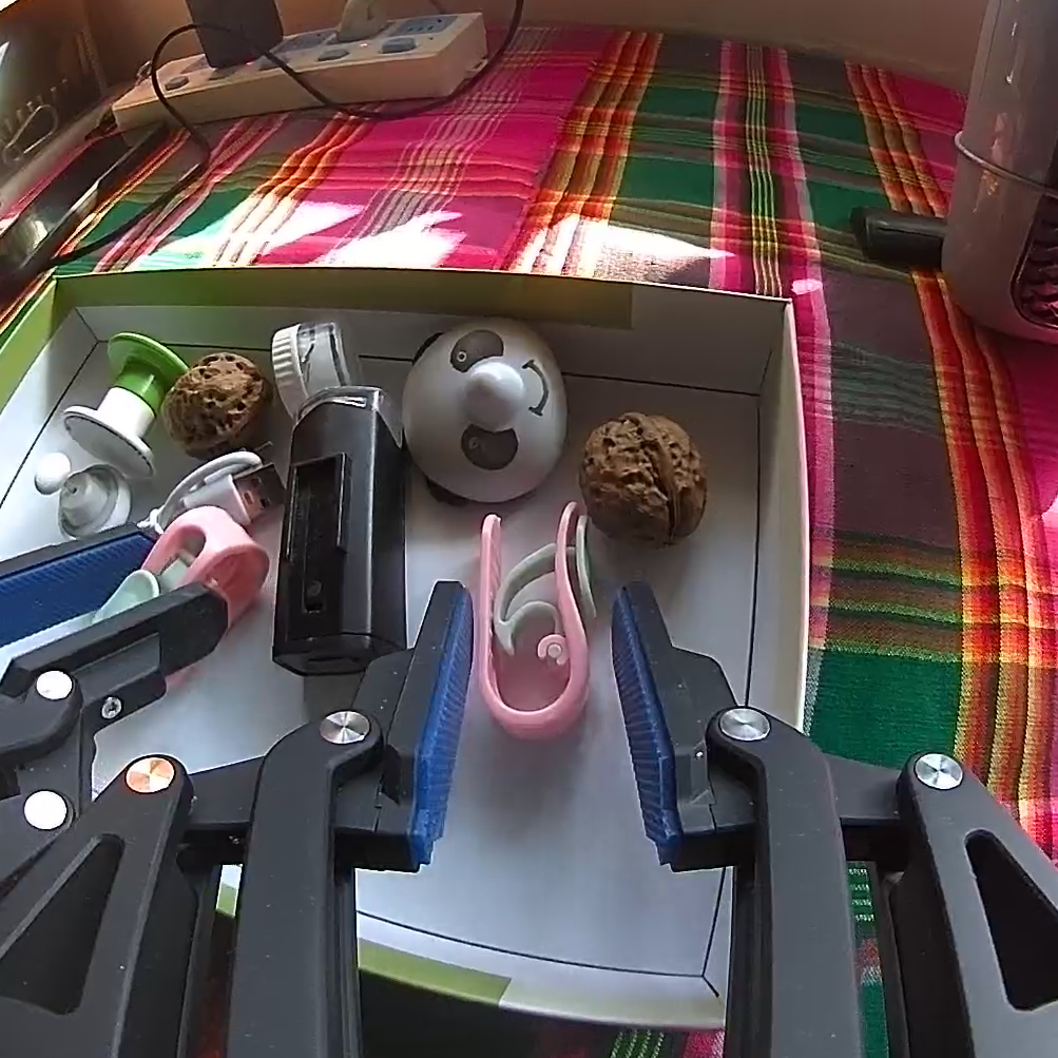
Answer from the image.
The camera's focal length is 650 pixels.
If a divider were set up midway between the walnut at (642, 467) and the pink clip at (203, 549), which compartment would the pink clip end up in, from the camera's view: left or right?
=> left
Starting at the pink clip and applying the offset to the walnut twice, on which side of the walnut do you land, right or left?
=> right
